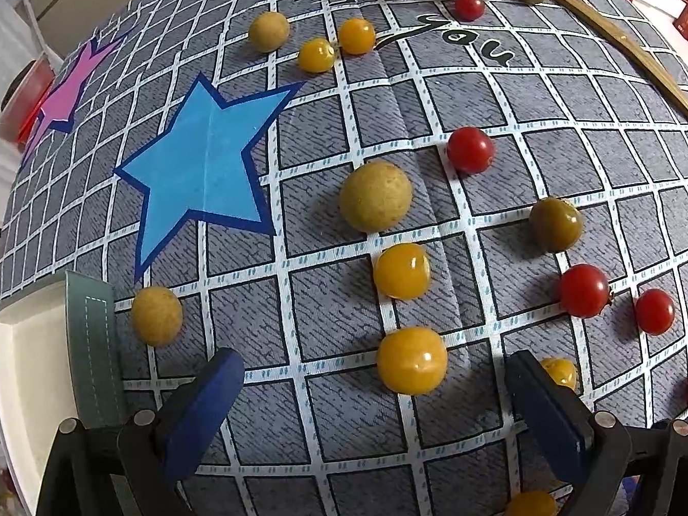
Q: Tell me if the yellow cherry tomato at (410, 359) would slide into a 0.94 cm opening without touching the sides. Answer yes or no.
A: no
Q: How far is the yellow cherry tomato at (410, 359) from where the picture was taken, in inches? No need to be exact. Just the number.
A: 4
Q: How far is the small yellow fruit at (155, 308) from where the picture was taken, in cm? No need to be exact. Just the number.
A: 11
